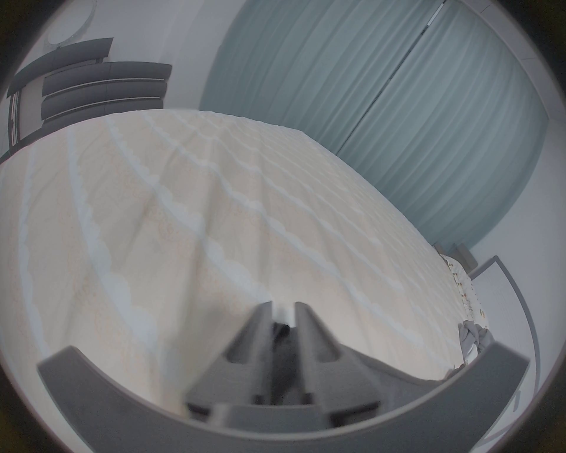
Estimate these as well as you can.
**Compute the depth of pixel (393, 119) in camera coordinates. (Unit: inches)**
32.7 in

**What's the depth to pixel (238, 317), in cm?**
9.0 cm

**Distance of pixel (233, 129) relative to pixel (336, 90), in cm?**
111.5 cm

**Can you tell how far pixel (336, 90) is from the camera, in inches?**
35.1 in

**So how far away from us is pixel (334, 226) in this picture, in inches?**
9.1 in

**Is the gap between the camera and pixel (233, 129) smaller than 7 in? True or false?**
False

